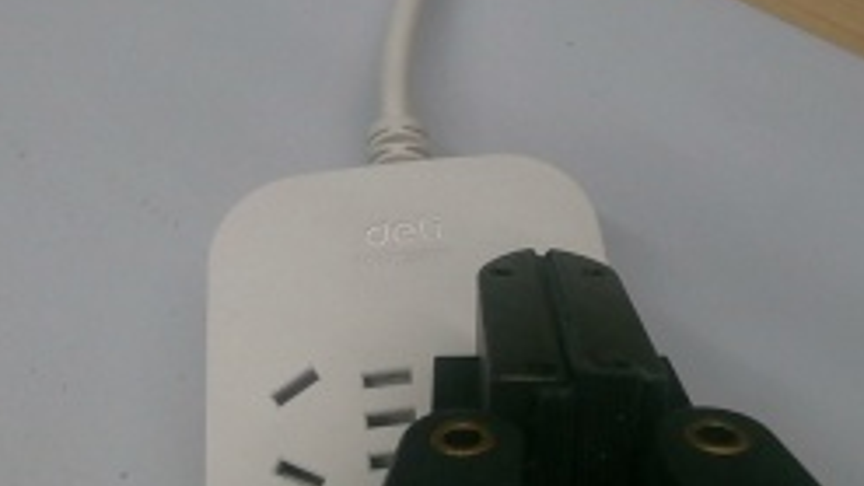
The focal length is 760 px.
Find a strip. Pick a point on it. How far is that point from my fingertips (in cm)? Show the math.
Where the fingertips would meet: pixel (517, 309), depth ≈ 11.2 cm
Strip: pixel (299, 312), depth ≈ 12.4 cm
Ahead = object depth − fingertip depth = 12.4 − 11.2 = 1.2 cm
Right of the fingertips ≈ -3.5 cm
Down from the fingertips ≈ 0.1 cm
Distance = √(ahead² + right² + down²) = √(1.2² + (-3.5)² + 0.1²) = 3.7 cm
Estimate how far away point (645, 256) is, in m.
0.166
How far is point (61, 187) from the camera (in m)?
0.170
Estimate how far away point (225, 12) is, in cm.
19.3
